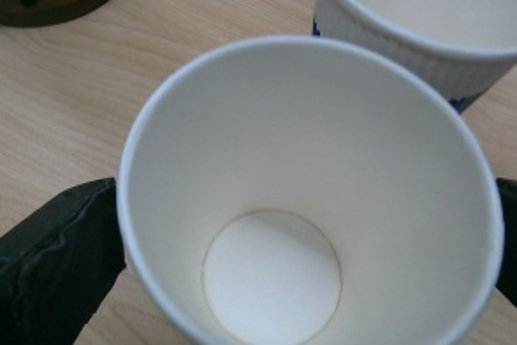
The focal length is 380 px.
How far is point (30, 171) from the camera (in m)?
0.174
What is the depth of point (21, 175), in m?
0.172
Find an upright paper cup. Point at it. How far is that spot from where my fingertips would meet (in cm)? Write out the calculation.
Where the fingertips would meet: pixel (296, 189), depth ~ 11.2 cm
Upright paper cup: pixel (308, 212), depth ~ 12.7 cm
Ahead = object depth - fingertip depth = 12.7 - 11.2 = 1.5 cm
Right of the fingertips ~ 0.5 cm
Down from the fingertips ~ 0.8 cm
Total distance = sqrt(ahead**2 + right**2 + down**2) = sqrt(1.5**2 + 0.5**2 + 0.8**2) = 1.8 cm
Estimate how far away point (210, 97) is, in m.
0.085
